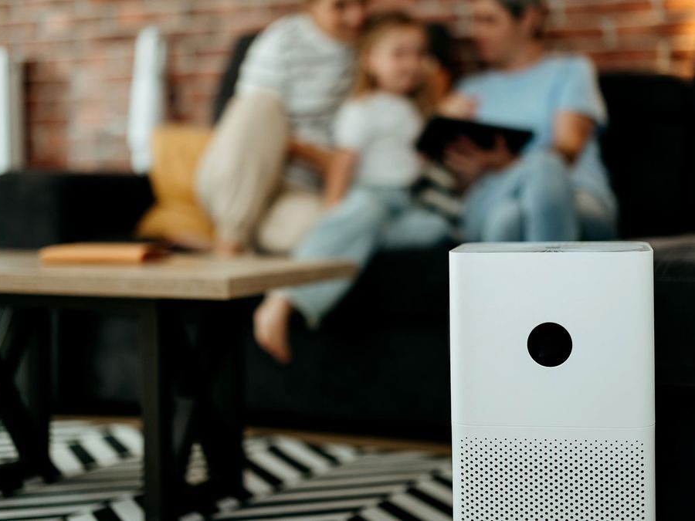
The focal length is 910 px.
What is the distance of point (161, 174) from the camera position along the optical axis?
2290mm

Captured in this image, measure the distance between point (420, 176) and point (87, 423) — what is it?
93 centimetres

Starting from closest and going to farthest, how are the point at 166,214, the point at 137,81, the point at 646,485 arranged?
the point at 646,485 → the point at 166,214 → the point at 137,81

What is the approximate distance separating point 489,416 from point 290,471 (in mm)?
794

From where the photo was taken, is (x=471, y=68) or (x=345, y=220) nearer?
(x=345, y=220)

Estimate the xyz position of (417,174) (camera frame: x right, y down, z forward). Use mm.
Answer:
(157, -194, 2042)

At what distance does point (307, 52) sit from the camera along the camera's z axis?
233cm

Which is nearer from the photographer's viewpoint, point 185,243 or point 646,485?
point 646,485

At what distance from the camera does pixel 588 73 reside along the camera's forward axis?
2.05 meters

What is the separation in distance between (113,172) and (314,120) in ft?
1.71

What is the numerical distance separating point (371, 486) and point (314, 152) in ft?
3.16

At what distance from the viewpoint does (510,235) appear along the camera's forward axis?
1.72 metres

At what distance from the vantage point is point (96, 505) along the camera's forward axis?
142 centimetres

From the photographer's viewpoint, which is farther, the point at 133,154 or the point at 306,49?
the point at 133,154

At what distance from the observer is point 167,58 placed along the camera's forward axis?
9.42 feet

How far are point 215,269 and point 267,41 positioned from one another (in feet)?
3.90

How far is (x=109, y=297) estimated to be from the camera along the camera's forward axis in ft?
4.33

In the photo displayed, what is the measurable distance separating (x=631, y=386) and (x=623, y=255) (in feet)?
0.43

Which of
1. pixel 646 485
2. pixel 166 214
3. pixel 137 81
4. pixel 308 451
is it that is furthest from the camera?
pixel 137 81

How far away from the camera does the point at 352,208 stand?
1833mm

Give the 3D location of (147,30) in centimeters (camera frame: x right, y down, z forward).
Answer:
(-63, -72, 286)

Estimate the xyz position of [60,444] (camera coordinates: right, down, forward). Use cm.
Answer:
(-58, 37, 184)

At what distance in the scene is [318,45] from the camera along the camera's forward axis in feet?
7.67
